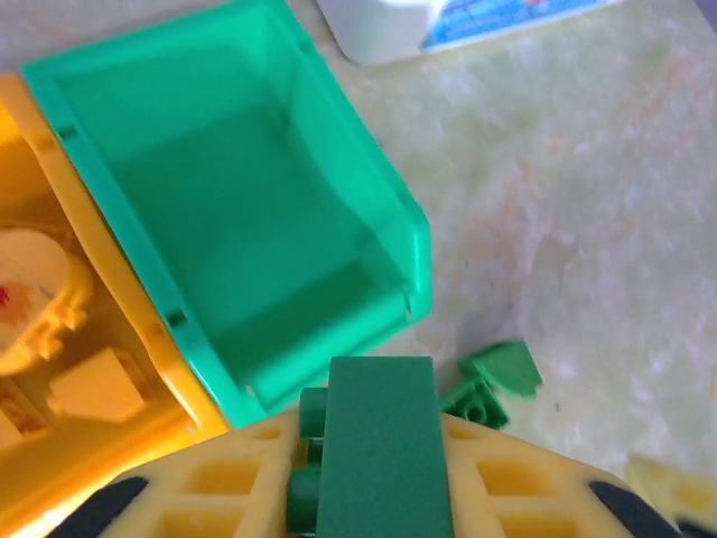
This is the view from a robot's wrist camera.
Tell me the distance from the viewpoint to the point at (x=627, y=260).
32.6 cm
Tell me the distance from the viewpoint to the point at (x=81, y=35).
26.8 cm
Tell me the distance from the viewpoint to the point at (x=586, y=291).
31.2 cm
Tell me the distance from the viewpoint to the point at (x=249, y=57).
23.9 cm
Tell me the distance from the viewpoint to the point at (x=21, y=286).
18.0 cm
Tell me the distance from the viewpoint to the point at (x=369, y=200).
22.5 cm
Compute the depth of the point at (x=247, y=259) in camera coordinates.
25.9 cm
